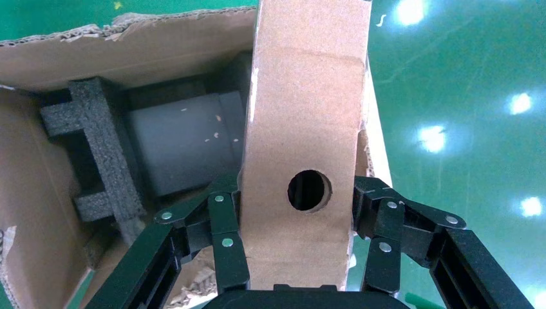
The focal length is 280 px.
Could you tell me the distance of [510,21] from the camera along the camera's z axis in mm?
666

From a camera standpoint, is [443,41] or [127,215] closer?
[127,215]

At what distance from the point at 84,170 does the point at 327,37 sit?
0.47 meters

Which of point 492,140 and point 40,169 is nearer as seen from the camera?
point 40,169

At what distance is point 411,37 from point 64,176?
0.70m

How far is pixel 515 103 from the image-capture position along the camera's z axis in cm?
70.5

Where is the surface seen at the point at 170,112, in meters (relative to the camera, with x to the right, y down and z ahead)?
(-0.192, -0.083, 0.514)

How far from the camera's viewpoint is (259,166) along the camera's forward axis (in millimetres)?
120

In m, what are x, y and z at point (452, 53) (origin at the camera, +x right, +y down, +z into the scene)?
(0.408, -0.239, 0.640)

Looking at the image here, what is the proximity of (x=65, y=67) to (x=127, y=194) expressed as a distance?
18.5 centimetres

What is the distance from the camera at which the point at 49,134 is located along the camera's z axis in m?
0.38

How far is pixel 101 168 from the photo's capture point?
1.308 feet

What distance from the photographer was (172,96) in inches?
20.71

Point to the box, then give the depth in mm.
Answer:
(305,129), 120 mm

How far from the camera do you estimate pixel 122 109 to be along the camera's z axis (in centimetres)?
48.2

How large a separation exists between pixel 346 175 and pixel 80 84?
404mm

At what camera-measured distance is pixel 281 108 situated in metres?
0.12

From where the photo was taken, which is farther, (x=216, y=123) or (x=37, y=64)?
(x=216, y=123)
